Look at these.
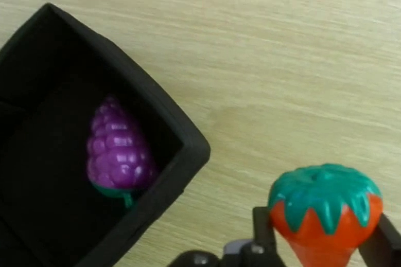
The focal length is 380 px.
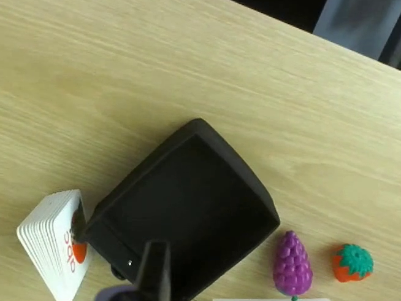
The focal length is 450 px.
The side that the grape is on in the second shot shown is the right.
